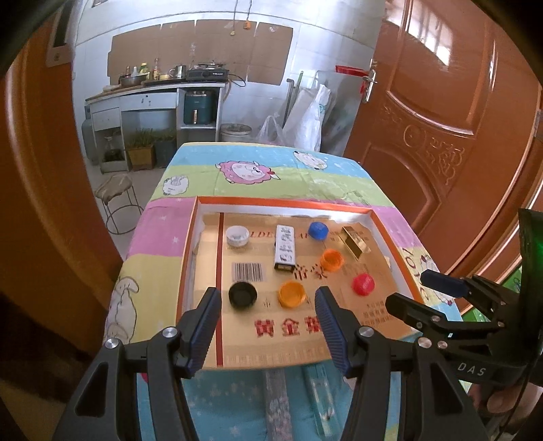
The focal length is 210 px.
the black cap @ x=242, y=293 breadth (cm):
2.9
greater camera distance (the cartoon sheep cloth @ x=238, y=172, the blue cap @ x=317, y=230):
cartoon sheep cloth
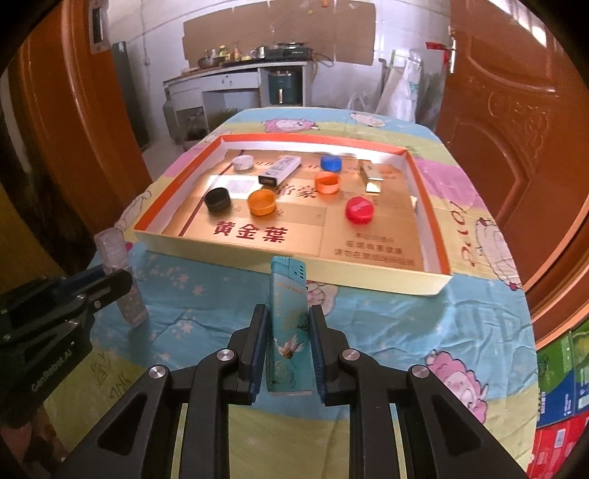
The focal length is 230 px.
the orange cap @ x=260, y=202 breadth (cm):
2.8
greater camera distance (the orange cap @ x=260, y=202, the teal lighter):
orange cap
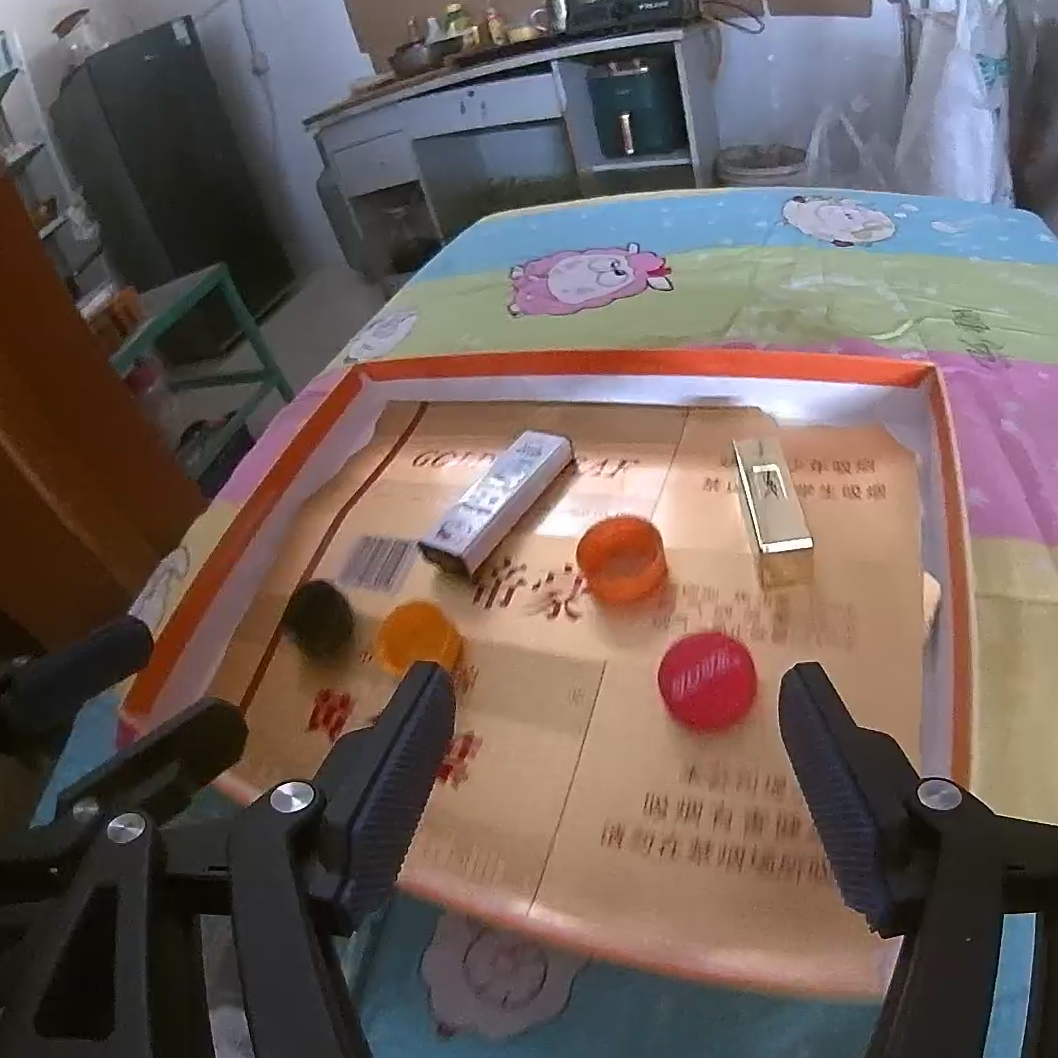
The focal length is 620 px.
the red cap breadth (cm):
2.8
